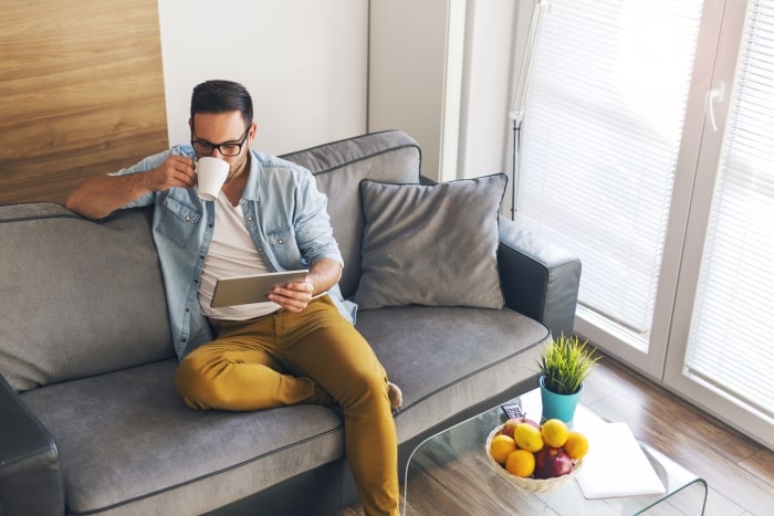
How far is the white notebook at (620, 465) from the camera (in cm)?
219.5
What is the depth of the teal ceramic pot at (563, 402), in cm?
231.8
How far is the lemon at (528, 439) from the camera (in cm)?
206.6
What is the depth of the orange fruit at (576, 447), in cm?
208.0
